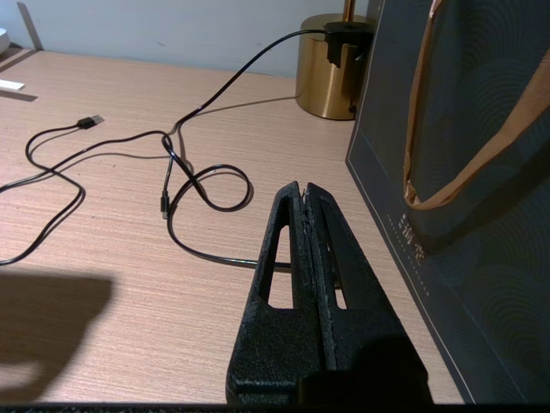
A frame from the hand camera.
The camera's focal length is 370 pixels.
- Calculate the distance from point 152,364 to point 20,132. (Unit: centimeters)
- The distance is about 36.8 centimeters.
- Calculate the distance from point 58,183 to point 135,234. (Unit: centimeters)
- The distance is about 12.4 centimeters.
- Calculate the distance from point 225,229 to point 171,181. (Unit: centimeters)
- The distance is about 9.5 centimeters.
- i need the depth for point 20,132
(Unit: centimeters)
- The camera is 46.3 centimeters from point 20,132.
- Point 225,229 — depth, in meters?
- 0.368 meters.
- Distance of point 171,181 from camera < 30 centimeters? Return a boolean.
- False
